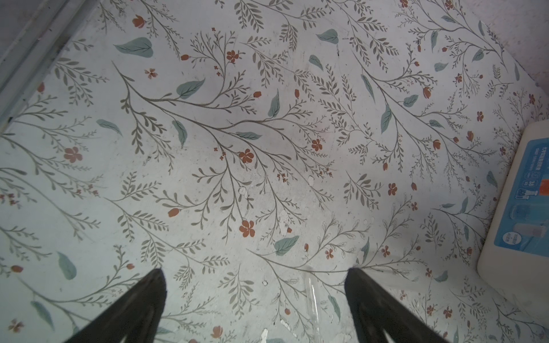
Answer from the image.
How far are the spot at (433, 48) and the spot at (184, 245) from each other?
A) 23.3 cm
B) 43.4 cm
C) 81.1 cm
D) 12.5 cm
B)
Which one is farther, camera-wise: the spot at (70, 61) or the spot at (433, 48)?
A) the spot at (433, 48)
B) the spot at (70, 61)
A)
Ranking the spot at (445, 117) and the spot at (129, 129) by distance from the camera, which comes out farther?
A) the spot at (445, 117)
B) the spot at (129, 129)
A)
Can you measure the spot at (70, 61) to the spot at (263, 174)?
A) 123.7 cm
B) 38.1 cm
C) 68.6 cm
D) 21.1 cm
D)
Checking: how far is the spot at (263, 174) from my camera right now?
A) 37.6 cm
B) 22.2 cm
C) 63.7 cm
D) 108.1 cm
B)
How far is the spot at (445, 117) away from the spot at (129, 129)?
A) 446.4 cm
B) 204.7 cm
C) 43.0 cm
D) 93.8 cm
C)
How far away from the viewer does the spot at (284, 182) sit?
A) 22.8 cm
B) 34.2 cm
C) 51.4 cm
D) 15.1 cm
A)
